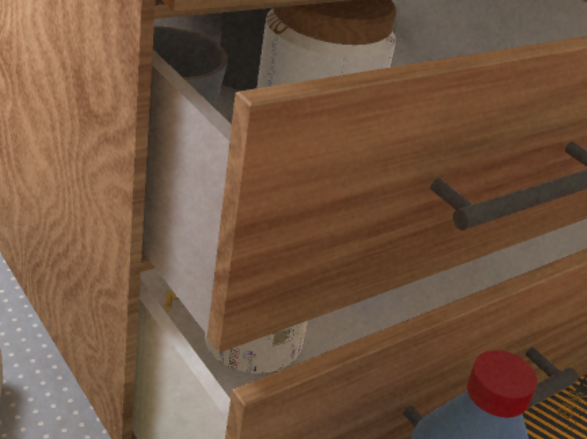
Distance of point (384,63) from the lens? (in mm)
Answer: approximately 483 mm
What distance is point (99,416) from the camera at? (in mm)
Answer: approximately 574 mm
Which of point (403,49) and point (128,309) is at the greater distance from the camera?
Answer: point (403,49)
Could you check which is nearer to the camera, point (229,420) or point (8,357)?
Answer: point (229,420)
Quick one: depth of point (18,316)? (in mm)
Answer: approximately 644 mm
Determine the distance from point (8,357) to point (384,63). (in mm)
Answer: approximately 336 mm
